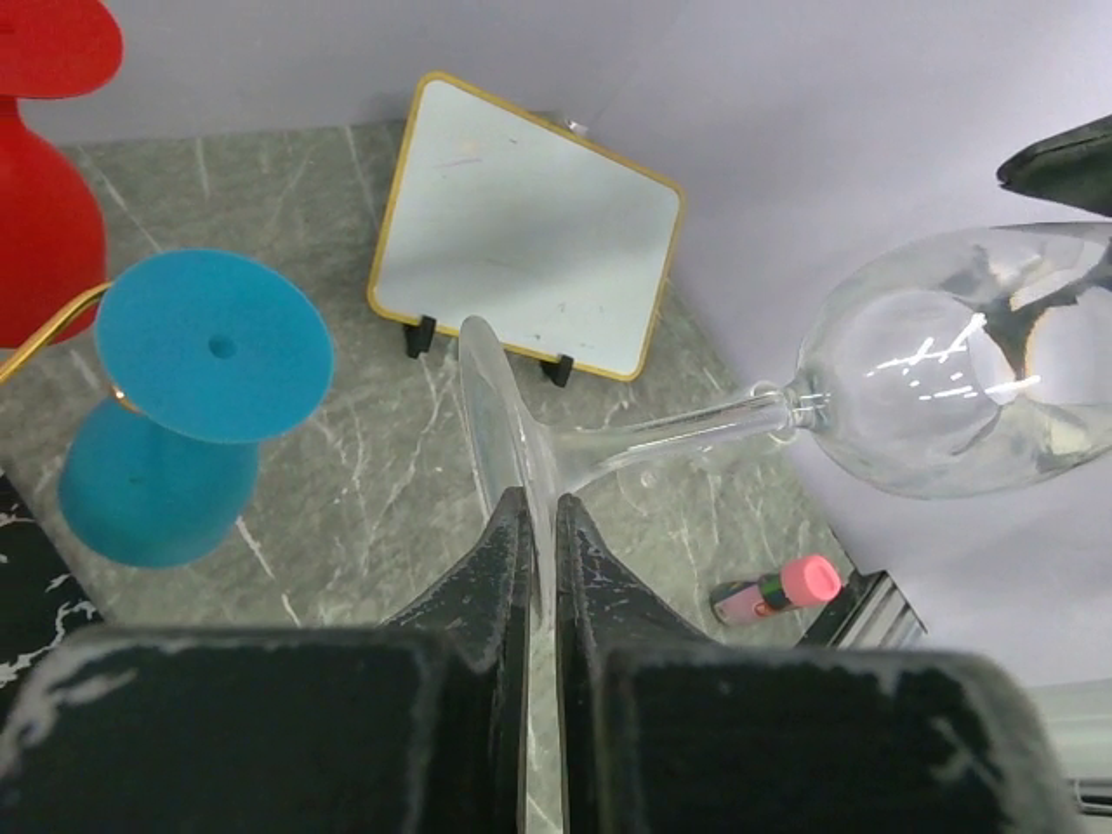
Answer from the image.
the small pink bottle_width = 0.037 m.
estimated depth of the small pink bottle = 0.593 m.
